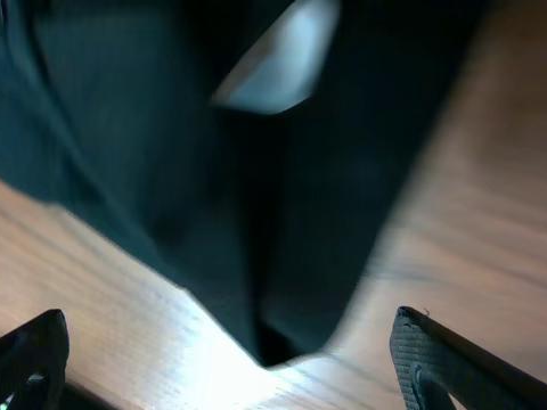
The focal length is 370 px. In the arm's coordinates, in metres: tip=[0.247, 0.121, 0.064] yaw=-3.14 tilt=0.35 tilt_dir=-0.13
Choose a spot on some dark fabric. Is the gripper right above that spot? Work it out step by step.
Dark fabric: at (242, 197)
Spot straight below the gripper: (286, 223)
Offset right in the image ≈ -0.019 m
Offset up in the image ≈ 0.011 m
Image right, in the arm's axes = (cos(yaw), sin(yaw)) = (cos(-3.14), sin(-3.14)) = (-1.000, -0.002)
Image up, in the arm's axes = (-sin(yaw), cos(yaw)) = (0.002, -1.000)
Move = offset right * image right + offset up * image up = -0.019 * (-1.000, -0.002) + 0.011 * (0.002, -1.000) = (0.019, -0.011) m
Target = tip + move = (0.247, 0.121) + (0.019, -0.011) = (0.266, 0.110) m
Length of the move = sqrt(0.019^2 + (-0.011)^2) = 0.022 m
Lined up (within 0.02 m)? 0.022 >= 0.02, so no
